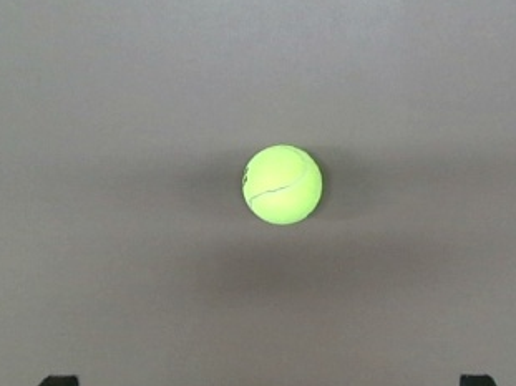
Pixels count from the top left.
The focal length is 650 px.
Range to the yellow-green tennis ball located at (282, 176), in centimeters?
The camera is 50.0 cm from the yellow-green tennis ball located at (282, 176).
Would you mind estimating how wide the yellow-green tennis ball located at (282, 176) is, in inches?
About 2.4 in across.
